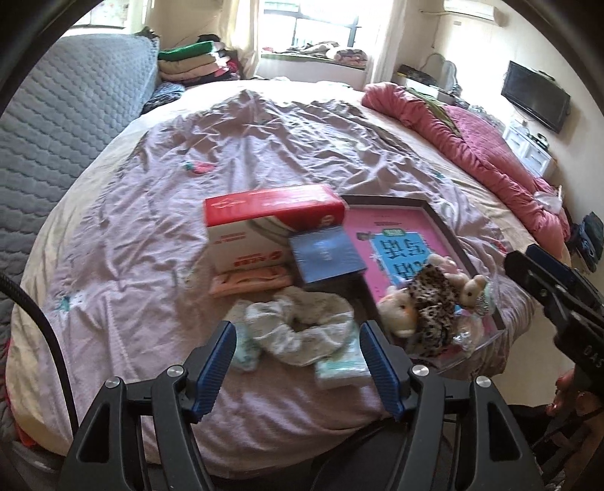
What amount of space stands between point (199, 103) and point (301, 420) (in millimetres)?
1191

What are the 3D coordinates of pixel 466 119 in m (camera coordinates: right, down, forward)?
(0.870, -0.759, 0.794)

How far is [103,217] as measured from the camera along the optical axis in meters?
0.31

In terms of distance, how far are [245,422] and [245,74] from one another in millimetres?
2710

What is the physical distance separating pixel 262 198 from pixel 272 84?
143.8 cm

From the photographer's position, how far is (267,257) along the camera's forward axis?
295 mm

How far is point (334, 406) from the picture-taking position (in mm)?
206

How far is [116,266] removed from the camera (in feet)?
0.89

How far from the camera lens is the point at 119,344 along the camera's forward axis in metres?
0.20

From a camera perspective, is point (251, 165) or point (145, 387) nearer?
point (145, 387)

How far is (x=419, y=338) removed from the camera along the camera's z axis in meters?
0.23

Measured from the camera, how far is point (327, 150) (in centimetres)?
55.0

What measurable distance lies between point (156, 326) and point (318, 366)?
0.19m

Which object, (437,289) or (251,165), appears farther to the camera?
(251,165)

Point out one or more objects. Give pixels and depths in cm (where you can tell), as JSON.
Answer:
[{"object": "pink pack", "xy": [249, 283], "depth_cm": 26.5}, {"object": "crumpled pale scrunchie-like cloth", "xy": [302, 325], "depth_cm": 25.3}, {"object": "rolled pink quilt", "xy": [472, 143], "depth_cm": 69.6}, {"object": "grey padded headboard", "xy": [56, 151]}, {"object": "red-and-white carton", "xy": [275, 223], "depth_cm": 26.5}, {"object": "dark blue box", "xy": [324, 255], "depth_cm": 25.9}]

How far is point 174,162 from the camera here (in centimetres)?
44.5

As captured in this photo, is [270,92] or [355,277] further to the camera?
[270,92]

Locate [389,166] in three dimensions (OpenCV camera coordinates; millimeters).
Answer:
(242, -262, 551)
